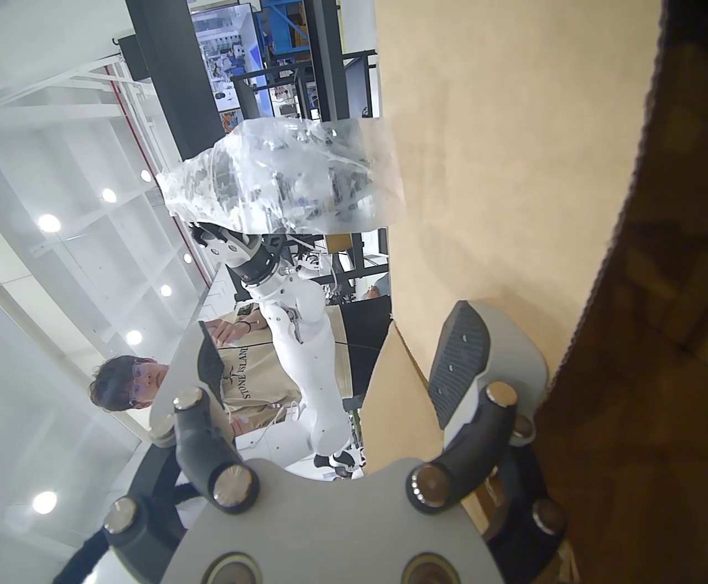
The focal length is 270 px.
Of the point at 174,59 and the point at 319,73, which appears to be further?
the point at 319,73

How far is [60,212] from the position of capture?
2862 millimetres

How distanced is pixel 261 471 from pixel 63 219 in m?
4.46

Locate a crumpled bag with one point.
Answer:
(282,176)

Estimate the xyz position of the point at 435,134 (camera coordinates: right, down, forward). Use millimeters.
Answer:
(31, -55, 93)

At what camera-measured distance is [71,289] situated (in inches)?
114.58

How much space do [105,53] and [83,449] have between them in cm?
430.1

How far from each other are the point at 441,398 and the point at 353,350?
762mm

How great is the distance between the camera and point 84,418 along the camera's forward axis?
2.94 m

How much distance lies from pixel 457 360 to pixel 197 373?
0.09 metres

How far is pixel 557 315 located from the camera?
0.223 feet

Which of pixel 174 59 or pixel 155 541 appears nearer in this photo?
pixel 155 541

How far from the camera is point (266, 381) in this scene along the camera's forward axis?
2.815 ft

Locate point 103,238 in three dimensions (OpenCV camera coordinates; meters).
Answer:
(-3.301, -0.681, 3.435)

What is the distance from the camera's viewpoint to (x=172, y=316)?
4.52 m

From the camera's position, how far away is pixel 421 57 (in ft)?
0.28

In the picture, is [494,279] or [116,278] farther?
[116,278]

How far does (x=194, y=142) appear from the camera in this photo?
1.850 ft
